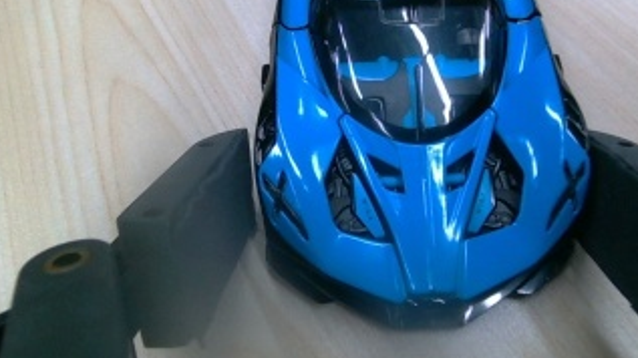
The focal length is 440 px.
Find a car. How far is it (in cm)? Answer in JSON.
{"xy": [421, 159], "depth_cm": 7.5}
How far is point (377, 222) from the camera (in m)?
0.07
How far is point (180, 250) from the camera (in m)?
0.06
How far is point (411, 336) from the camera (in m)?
0.09
